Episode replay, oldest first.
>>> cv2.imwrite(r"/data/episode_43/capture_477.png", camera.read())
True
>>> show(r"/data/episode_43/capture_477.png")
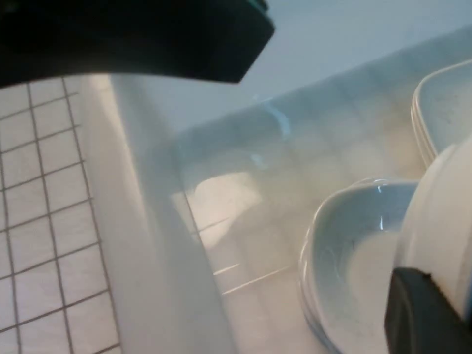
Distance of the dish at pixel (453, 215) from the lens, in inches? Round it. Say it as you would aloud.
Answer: four inches
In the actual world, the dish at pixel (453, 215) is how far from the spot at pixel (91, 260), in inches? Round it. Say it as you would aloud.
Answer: fourteen inches
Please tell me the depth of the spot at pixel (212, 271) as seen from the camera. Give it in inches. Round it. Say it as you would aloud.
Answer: fifteen inches
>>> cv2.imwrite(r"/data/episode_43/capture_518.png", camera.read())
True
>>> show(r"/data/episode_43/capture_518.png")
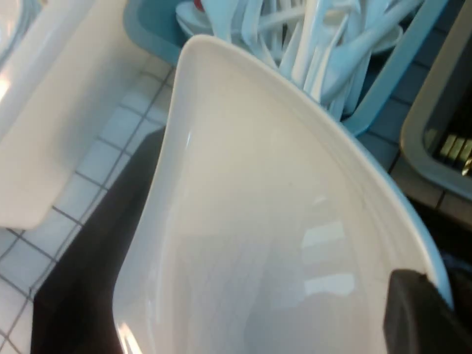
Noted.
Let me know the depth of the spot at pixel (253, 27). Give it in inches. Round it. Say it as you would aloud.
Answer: fifteen inches
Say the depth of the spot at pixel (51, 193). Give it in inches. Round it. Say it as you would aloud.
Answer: seventeen inches
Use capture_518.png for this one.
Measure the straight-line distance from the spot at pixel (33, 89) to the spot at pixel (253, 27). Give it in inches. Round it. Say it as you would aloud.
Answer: seven inches
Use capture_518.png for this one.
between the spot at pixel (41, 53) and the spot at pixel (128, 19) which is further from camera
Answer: the spot at pixel (128, 19)
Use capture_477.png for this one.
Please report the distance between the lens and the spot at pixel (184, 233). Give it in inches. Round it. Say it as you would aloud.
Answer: fifteen inches
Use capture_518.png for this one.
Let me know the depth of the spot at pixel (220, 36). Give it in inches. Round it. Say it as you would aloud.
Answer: fifteen inches
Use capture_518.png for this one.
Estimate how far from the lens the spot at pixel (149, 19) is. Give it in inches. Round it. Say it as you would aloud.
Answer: fifteen inches
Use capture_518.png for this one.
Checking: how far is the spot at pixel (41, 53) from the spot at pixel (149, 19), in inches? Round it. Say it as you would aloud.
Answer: four inches
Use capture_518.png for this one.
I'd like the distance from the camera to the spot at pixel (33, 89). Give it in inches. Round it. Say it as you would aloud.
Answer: thirteen inches
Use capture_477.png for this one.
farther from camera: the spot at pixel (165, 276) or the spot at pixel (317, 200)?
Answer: the spot at pixel (317, 200)
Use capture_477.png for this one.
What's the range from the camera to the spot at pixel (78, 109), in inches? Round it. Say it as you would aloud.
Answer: twenty inches
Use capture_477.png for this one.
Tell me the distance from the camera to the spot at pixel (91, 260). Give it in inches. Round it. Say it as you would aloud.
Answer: sixteen inches
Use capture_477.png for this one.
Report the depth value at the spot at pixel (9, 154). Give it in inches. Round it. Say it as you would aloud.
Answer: nineteen inches
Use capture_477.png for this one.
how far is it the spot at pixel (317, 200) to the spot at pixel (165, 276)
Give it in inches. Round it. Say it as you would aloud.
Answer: eight inches
